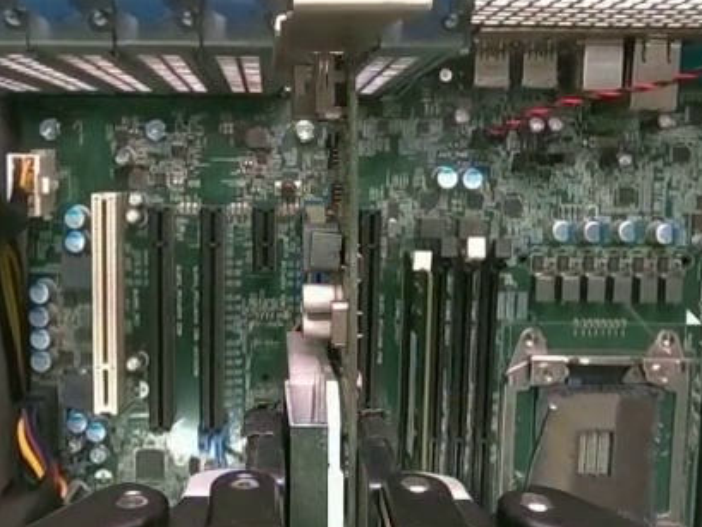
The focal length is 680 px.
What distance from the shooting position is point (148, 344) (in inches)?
10.40

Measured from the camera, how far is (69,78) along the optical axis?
204 millimetres

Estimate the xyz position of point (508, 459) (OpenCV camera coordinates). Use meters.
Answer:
(0.064, 0.080, 0.289)

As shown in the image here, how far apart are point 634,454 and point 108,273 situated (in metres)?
0.224

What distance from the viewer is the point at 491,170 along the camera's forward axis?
0.274 metres

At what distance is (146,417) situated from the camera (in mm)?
269

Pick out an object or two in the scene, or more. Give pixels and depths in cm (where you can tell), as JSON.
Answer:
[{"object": "gpu", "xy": [314, 483], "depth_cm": 12.9}, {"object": "pale metal bracket", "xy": [356, 7]}, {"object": "processor socket", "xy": [601, 424], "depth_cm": 29.1}, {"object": "blue slot clips", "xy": [67, 7], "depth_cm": 13.8}]

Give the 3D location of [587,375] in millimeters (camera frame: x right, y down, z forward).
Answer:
(95, 45, 288)

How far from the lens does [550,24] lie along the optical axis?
0.229 metres

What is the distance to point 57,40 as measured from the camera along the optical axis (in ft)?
0.482

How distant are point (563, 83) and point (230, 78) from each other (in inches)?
5.01

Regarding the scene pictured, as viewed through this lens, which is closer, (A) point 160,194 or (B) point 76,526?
(B) point 76,526

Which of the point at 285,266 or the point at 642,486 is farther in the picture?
the point at 642,486

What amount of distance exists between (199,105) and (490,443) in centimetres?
17.9

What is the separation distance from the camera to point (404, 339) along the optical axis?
0.277m

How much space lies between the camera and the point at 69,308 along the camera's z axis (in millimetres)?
259

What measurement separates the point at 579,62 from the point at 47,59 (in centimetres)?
18.2
